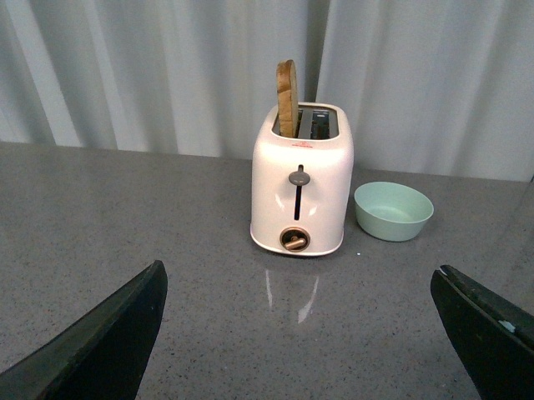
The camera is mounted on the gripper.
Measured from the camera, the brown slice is 415 millimetres away.
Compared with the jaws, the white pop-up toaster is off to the right.
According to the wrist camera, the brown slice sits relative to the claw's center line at 6 millimetres up.
